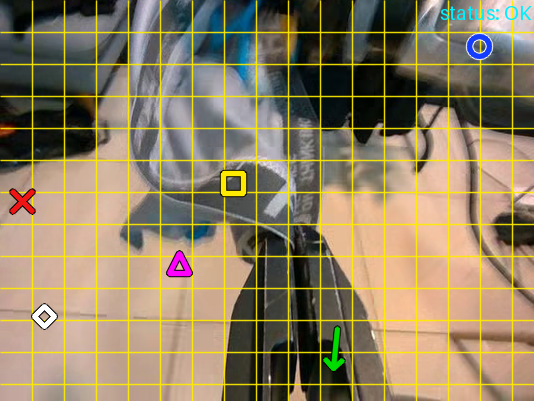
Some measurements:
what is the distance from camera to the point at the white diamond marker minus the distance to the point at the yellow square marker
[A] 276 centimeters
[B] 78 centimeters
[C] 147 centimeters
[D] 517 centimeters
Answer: B
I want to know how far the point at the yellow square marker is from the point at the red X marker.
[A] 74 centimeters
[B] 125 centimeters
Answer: B
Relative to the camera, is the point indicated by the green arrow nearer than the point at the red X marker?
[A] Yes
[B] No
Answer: A
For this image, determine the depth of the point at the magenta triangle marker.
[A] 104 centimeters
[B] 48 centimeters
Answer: A
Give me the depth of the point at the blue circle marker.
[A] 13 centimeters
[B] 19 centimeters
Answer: B
